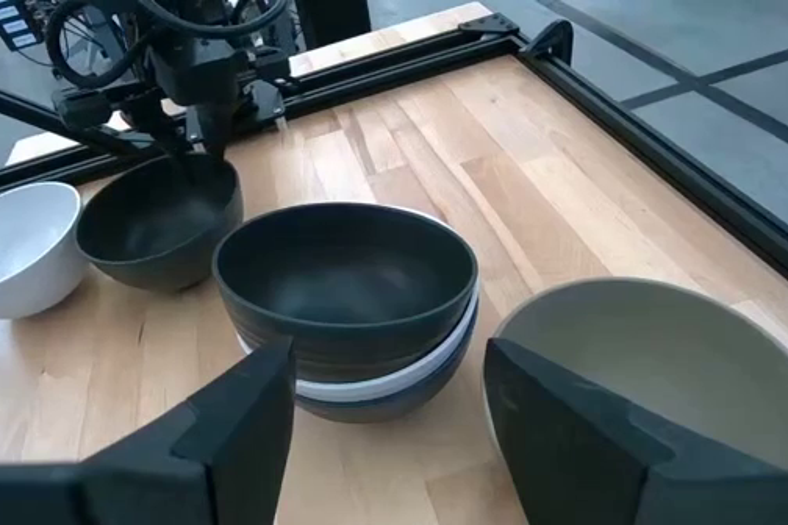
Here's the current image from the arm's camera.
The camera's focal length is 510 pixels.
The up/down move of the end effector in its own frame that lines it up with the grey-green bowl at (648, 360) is 98 millimetres down.
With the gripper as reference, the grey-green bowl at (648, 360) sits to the right.
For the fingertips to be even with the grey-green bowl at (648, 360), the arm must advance 175 millimetres.
